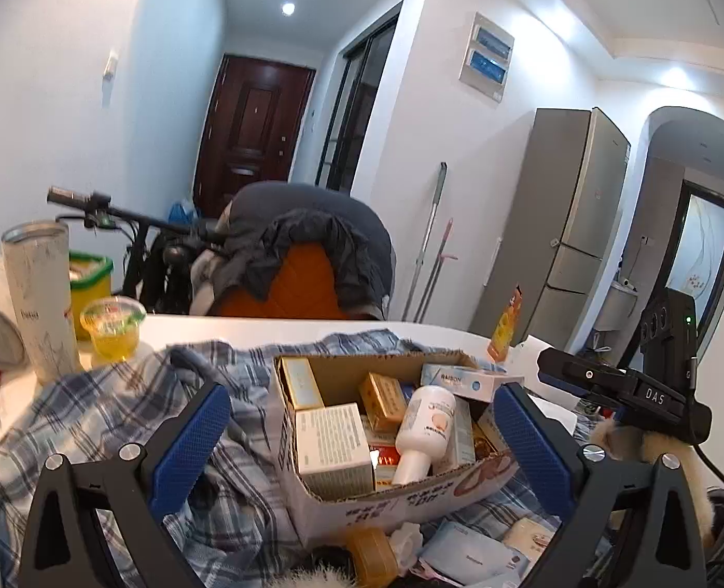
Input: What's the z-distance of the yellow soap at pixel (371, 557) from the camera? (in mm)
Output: 146 millimeters
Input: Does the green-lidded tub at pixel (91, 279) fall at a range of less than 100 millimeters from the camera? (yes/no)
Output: No
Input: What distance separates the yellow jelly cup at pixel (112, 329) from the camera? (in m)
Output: 0.275 meters
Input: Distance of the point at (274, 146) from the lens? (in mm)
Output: 3602 millimeters
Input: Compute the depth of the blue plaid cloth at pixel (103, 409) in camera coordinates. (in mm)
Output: 207 millimeters
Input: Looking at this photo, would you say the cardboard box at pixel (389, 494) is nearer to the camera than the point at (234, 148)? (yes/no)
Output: Yes
